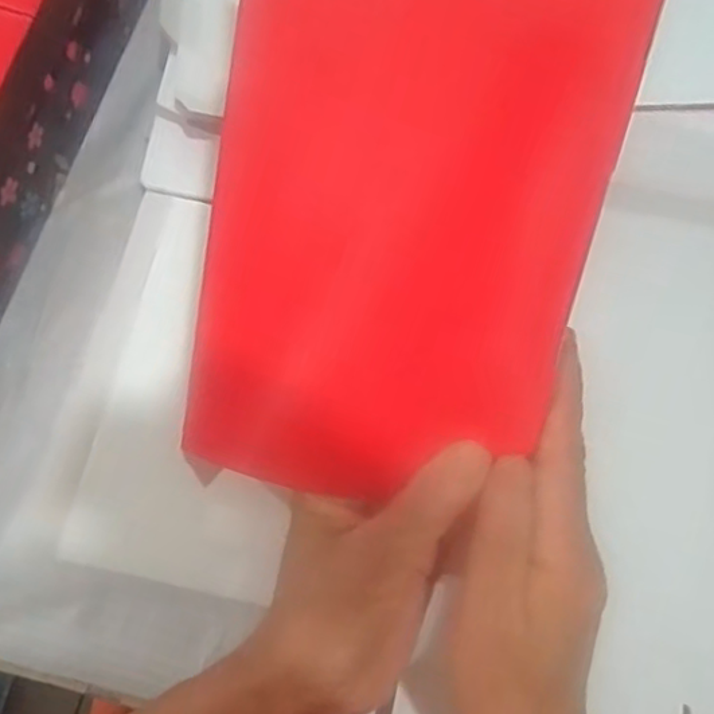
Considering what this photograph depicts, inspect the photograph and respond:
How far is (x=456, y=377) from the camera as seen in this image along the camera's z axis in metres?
0.286

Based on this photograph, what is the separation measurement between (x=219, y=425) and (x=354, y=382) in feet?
0.174

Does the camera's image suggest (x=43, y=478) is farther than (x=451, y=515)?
Yes

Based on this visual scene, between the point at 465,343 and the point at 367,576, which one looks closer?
the point at 367,576

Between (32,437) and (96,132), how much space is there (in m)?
0.180

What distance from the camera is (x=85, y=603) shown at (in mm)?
371

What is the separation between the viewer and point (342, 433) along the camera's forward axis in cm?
28.8

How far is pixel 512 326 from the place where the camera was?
281 mm

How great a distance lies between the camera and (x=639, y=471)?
0.380 metres

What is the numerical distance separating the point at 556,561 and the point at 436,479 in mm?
47

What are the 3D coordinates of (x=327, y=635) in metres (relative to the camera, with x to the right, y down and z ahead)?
(-0.010, 0.093, 0.251)

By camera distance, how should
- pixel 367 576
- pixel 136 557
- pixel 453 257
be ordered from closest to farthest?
pixel 367 576 < pixel 453 257 < pixel 136 557

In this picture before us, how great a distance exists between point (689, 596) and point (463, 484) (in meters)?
0.170

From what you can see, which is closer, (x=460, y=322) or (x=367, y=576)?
(x=367, y=576)

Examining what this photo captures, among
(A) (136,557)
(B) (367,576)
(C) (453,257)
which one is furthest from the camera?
(A) (136,557)

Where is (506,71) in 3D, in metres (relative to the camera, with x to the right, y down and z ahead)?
(0.051, -0.098, 0.258)

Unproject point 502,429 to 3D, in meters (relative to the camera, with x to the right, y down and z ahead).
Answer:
(0.055, 0.027, 0.283)

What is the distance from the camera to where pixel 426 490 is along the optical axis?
25.5 centimetres

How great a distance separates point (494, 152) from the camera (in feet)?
0.884

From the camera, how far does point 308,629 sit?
253 mm

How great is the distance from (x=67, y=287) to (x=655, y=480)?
12.73 inches

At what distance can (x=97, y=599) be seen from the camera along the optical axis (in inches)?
14.58

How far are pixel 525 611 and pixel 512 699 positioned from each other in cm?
2.9
